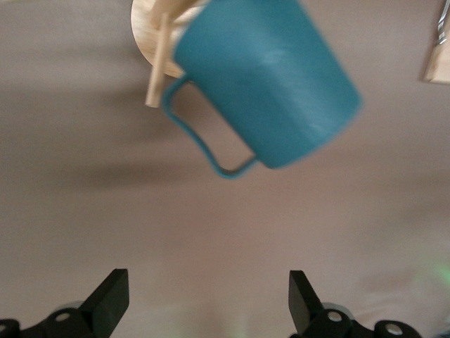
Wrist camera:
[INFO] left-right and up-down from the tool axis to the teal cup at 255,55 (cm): right: 2.5 / up: 12.3
